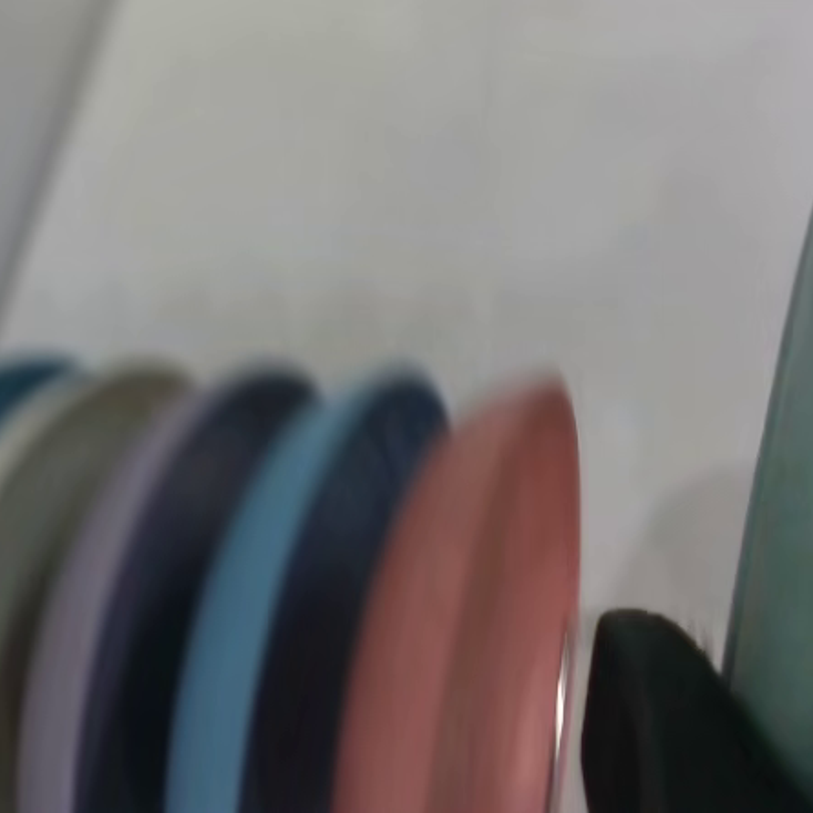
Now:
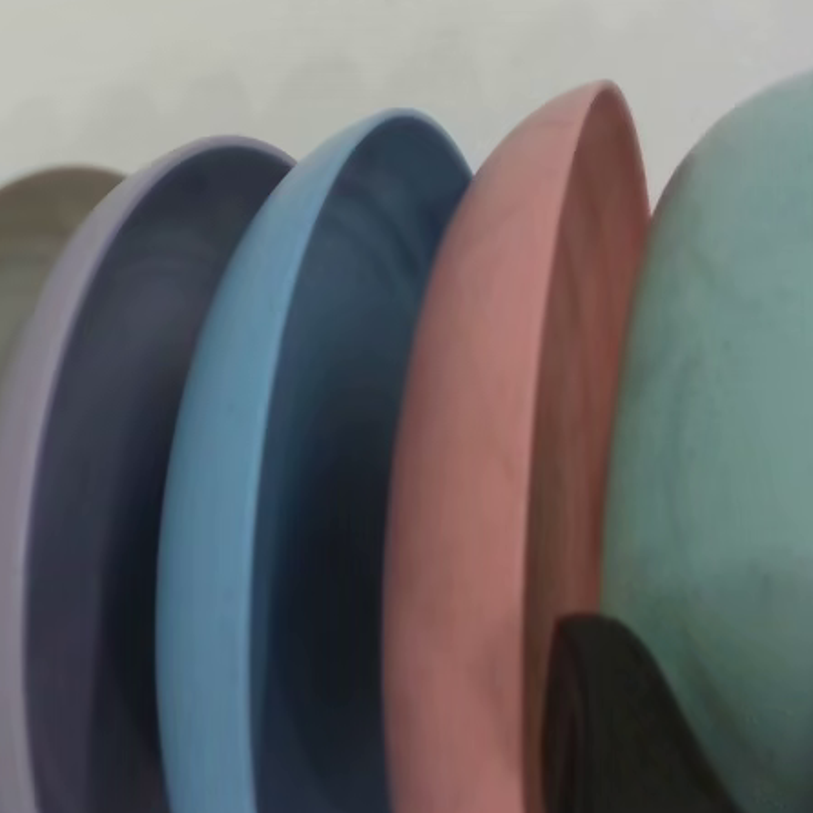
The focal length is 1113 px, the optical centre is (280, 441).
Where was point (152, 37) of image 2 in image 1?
[227, 232]
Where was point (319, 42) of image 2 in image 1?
[362, 268]
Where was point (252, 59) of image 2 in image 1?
[305, 269]
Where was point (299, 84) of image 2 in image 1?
[339, 298]
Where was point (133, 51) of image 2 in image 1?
[209, 240]
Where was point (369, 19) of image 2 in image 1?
[405, 259]
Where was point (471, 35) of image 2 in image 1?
[484, 291]
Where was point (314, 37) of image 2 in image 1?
[358, 263]
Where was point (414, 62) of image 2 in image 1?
[435, 302]
